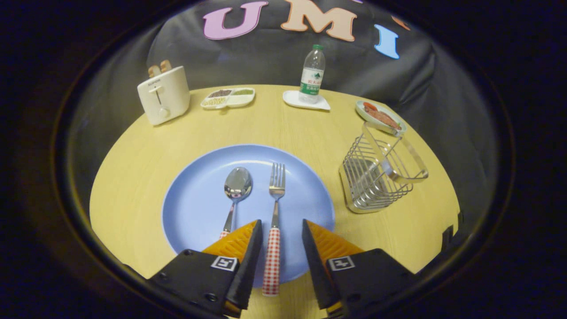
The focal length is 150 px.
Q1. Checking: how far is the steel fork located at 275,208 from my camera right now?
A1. 0.161 m

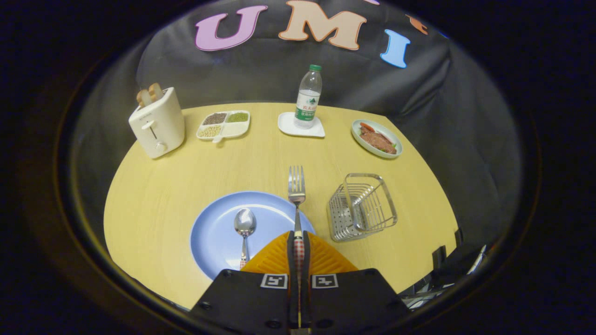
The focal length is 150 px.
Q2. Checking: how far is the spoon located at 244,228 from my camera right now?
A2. 0.221 m

